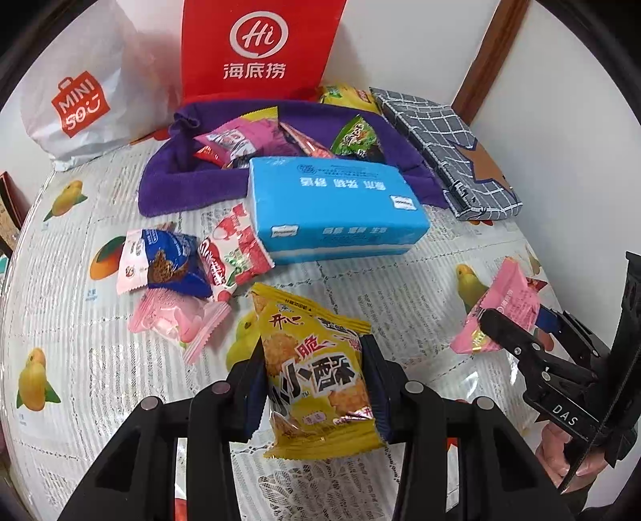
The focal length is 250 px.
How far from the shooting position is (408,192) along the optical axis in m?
0.217

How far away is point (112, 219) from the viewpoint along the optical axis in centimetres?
19.6

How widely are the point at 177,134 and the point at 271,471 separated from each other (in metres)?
0.331

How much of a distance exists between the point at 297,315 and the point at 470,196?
33.3 cm

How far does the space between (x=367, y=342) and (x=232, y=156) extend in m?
0.214

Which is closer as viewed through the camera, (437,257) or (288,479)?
(288,479)

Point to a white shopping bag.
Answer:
[80, 100]

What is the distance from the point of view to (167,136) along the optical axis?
28.2cm

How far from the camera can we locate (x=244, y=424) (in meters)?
0.062

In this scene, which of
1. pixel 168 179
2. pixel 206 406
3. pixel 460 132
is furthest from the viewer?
pixel 460 132

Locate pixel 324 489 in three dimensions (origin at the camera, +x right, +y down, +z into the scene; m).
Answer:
(0.006, 0.153, 0.129)

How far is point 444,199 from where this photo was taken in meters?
0.320

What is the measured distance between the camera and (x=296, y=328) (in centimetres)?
9.8

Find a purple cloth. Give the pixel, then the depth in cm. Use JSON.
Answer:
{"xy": [188, 184], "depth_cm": 20.1}

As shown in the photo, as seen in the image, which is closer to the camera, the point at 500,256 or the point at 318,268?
the point at 318,268

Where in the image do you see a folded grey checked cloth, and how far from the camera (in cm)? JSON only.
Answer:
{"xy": [449, 148], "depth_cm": 40.1}

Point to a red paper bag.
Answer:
[257, 44]

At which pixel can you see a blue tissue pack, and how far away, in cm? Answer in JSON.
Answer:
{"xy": [337, 209], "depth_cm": 18.3}

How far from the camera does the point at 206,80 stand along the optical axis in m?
0.256

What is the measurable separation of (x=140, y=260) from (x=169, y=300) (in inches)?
2.09

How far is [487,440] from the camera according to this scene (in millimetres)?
44

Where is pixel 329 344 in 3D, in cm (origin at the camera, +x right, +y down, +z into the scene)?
(0.5, 2.5, 9.2)

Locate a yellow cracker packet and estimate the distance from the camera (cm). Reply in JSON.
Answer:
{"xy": [317, 369], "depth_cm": 8.4}
